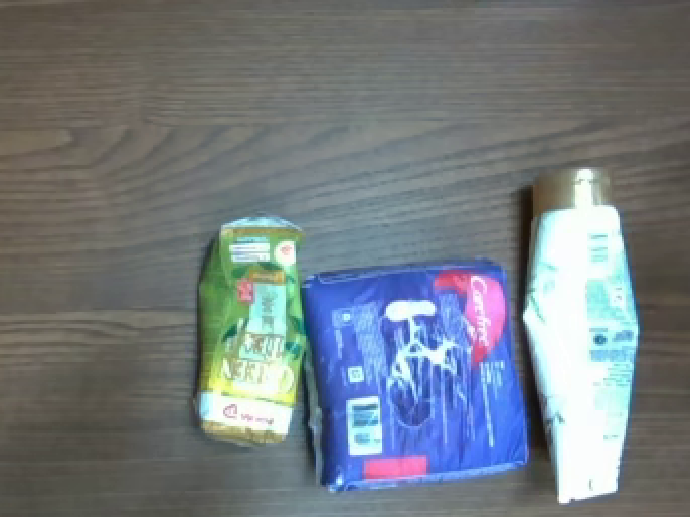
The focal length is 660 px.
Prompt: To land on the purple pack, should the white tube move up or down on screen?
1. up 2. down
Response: 2

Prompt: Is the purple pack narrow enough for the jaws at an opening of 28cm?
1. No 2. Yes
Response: 2

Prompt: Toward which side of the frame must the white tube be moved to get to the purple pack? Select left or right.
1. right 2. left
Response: 2

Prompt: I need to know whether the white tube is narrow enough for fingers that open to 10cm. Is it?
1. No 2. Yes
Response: 2

